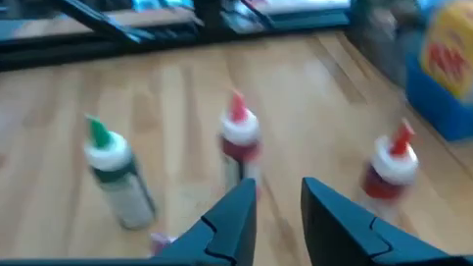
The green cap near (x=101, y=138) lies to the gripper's left.
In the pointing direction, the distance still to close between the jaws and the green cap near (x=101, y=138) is 11.9 cm.
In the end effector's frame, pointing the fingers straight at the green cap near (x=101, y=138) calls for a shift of 12.2 cm to the left and 2.3 cm down.
